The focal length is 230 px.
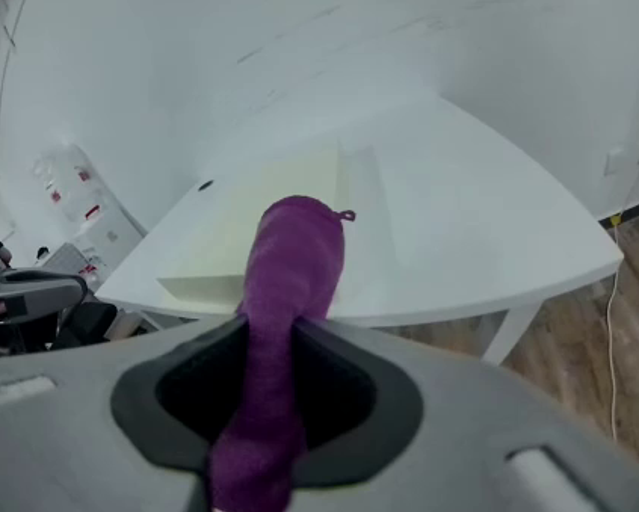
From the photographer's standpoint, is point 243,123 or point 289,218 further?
point 243,123

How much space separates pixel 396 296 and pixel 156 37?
0.97 m

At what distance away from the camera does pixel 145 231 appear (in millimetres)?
1152

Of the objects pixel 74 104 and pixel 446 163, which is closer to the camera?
pixel 446 163

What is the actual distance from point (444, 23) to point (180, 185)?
1.13m

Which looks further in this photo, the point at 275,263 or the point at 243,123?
the point at 243,123

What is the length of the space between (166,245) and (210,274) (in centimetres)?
35.1

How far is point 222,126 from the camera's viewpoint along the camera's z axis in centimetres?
65.0

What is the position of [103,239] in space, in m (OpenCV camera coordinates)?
(-1.206, -0.032, 0.936)

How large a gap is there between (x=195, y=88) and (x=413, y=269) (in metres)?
0.81

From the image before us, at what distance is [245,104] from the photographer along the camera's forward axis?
0.59 m

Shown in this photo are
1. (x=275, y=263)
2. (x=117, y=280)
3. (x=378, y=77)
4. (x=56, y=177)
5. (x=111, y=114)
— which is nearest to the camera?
(x=275, y=263)

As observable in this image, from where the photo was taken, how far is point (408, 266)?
24.8 centimetres

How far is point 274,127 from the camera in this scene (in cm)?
64.8

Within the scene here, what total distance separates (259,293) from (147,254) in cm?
56.6

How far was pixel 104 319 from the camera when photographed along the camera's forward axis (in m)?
0.92

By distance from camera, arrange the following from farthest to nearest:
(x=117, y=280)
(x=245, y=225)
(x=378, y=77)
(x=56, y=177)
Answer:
1. (x=56, y=177)
2. (x=378, y=77)
3. (x=117, y=280)
4. (x=245, y=225)

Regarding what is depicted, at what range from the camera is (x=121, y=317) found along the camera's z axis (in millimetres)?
1449

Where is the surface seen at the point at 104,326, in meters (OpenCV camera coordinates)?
(-1.116, 0.464, 0.910)

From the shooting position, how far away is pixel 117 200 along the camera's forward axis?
992mm

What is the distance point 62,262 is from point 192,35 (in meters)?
2.73

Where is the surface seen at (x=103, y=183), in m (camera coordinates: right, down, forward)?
(-1.261, -0.375, 0.913)

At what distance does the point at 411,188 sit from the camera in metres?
0.33
